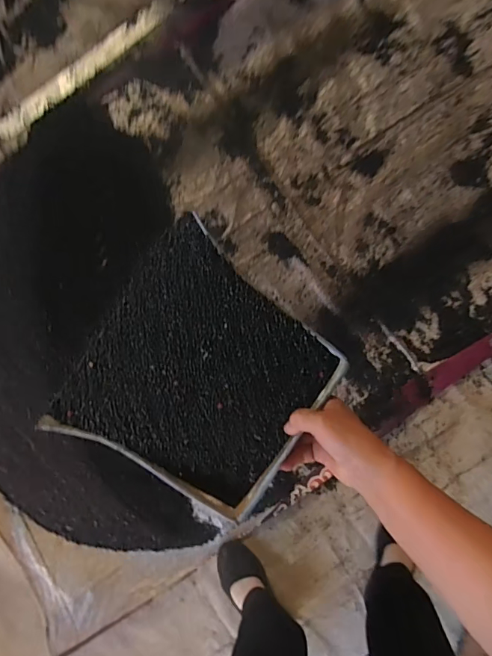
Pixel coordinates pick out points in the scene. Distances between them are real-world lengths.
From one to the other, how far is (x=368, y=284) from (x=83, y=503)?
78.1cm

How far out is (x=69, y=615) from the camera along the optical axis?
92.7 cm

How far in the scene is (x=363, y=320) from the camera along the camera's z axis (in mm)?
955

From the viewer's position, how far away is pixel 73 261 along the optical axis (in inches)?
36.23

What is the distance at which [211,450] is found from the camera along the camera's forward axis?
459 mm

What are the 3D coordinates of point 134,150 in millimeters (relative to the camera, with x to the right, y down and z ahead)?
(-257, -408, 1007)

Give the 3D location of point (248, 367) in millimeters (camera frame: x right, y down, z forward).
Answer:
(3, 41, 454)

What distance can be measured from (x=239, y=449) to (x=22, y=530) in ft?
2.546

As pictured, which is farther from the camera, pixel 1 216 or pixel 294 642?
pixel 1 216

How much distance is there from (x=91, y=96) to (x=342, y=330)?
0.799 m

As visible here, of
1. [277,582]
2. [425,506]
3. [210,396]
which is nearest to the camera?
[425,506]

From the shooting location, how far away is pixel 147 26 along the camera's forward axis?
1029 millimetres

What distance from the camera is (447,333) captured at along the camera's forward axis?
0.930 metres

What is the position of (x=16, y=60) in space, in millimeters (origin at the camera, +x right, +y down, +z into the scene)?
(-551, -642, 1054)

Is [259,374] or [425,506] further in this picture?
[259,374]

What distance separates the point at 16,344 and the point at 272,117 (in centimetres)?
75.1

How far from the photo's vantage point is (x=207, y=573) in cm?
92.2

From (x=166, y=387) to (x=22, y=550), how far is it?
0.793 metres

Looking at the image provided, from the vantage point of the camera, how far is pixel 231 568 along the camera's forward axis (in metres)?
0.920

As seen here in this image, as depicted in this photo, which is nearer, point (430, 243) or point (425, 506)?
point (425, 506)

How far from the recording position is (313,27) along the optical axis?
0.986 m

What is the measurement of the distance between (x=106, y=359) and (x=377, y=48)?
940 millimetres

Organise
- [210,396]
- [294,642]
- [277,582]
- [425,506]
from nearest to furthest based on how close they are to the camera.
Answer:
[425,506], [210,396], [294,642], [277,582]
